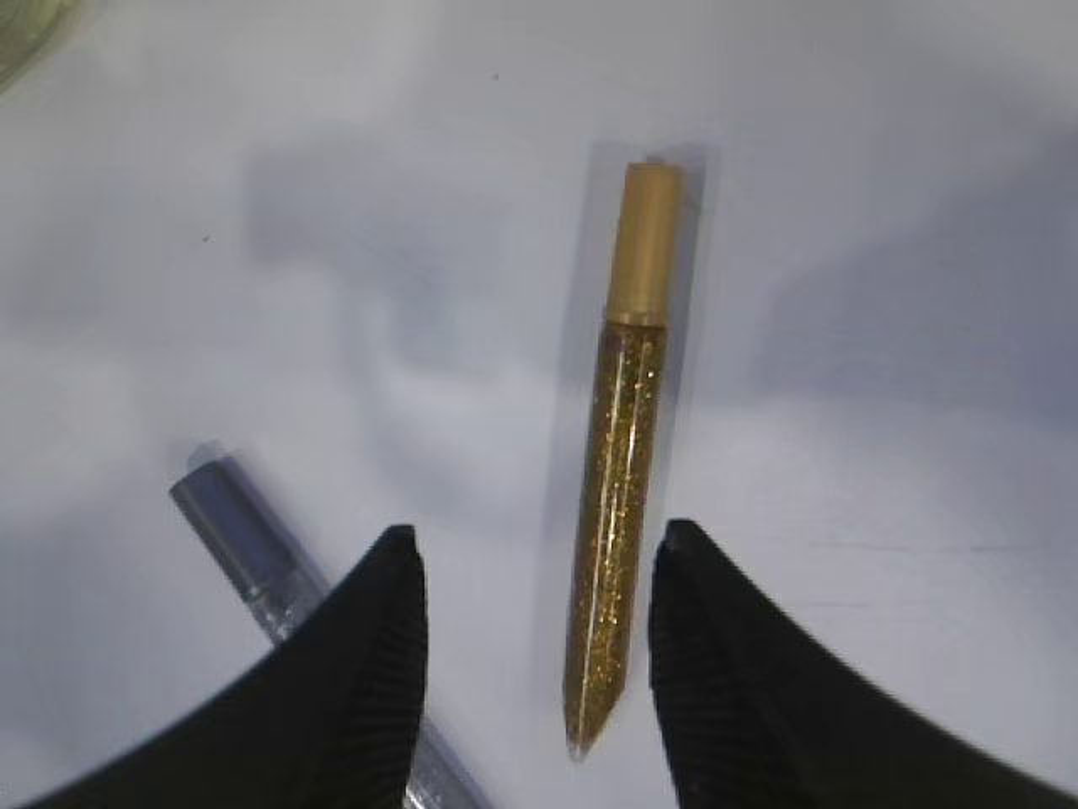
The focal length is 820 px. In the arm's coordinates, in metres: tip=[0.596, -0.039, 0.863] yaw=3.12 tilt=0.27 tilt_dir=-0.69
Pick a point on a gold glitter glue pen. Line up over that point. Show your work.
Gold glitter glue pen: at (619, 462)
Spot straight below the gripper: (587, 426)
Gap right in the picture ≈ 0.007 m
Gap up in the picture ≈ -0.007 m
Picture right, in the arm's axes = (cos(yaw), sin(yaw)) = (cos(3.12), sin(3.12)) = (-1.000, 0.022)
Picture up, in the arm's axes = (-sin(yaw), cos(yaw)) = (-0.022, -1.000)
Move = gap right · picture right + gap up · picture up = 0.007 · (-1.000, 0.022) + (-0.007) · (-0.022, -1.000) = (-0.007, 0.007) m
Target = tip + move = (0.596, -0.039) + (-0.007, 0.007) = (0.589, -0.032) m
Distance to move = √((-0.007)² + 0.007²) = 0.010 m
Lined up to begin with (within 0.02 m)? 0.010 < 0.02, so yes
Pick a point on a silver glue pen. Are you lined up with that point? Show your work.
Silver glue pen: at (253, 548)
Spot straight below the gripper: (587, 426)
Gap right in the picture ≈ -0.077 m
Gap up in the picture ≈ -0.035 m
Picture right, in the arm's axes = (cos(yaw), sin(yaw)) = (cos(3.12), sin(3.12)) = (-1.000, 0.022)
Picture up, in the arm's axes = (-sin(yaw), cos(yaw)) = (-0.022, -1.000)
Move = gap right · picture right + gap up · picture up = -0.077 · (-1.000, 0.022) + (-0.035) · (-0.022, -1.000) = (0.078, 0.033) m
Target = tip + move = (0.596, -0.039) + (0.078, 0.033) = (0.674, -0.006) m
Distance to move = √(0.078² + 0.033²) = 0.085 m
Lined up (within 0.02 m)? 0.085 ≥ 0.02, so no
